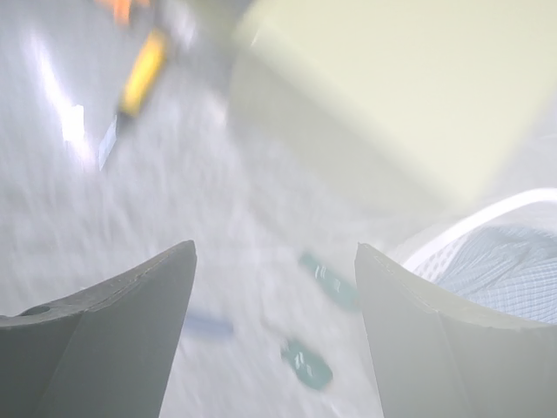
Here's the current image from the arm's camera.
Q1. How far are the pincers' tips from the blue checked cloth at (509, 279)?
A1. Approximately 31.4 centimeters.

